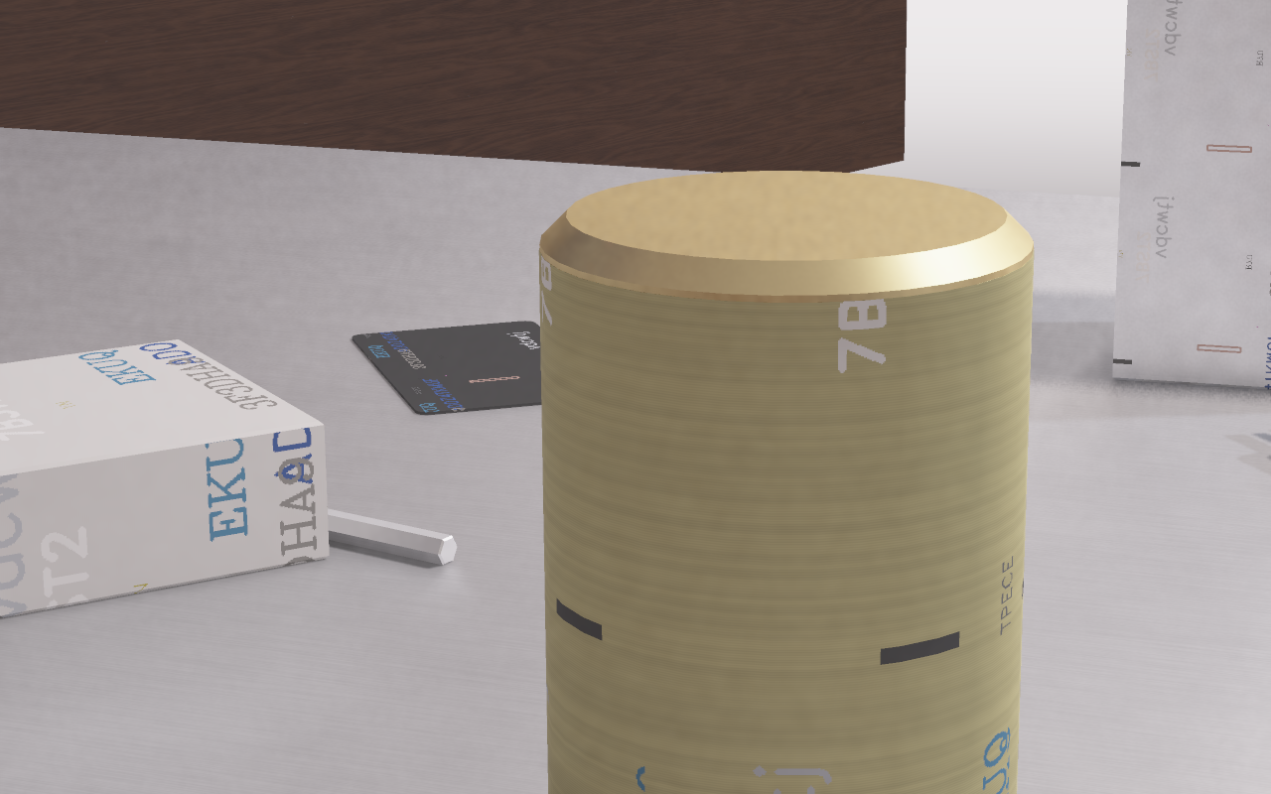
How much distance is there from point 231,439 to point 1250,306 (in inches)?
11.22

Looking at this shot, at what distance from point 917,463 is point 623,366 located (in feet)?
0.14

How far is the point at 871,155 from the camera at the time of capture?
597.2 centimetres

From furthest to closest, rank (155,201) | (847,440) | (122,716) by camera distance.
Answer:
1. (155,201)
2. (122,716)
3. (847,440)

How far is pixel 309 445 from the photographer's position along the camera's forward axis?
1.946 feet

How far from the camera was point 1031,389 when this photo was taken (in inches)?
28.78

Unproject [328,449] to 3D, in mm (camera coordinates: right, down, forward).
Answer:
(-76, 13, 683)

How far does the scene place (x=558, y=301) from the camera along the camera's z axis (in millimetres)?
403

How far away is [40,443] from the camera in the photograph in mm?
579

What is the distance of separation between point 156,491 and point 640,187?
18.3 centimetres

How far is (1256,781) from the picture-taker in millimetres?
483

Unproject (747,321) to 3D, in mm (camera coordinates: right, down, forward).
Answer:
(15, -10, 382)

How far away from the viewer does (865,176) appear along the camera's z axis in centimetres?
44.2

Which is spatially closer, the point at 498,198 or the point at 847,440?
the point at 847,440

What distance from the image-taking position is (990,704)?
41.3 centimetres

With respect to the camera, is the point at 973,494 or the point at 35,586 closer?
the point at 973,494

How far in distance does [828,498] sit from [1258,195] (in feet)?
1.18

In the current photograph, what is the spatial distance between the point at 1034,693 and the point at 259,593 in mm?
165

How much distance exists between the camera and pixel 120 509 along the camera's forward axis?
1.885 feet

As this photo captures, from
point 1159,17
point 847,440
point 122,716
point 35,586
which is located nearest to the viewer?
point 847,440

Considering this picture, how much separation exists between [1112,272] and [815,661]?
489 mm

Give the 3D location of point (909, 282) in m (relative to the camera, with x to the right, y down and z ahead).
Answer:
(0.038, -0.016, 0.385)
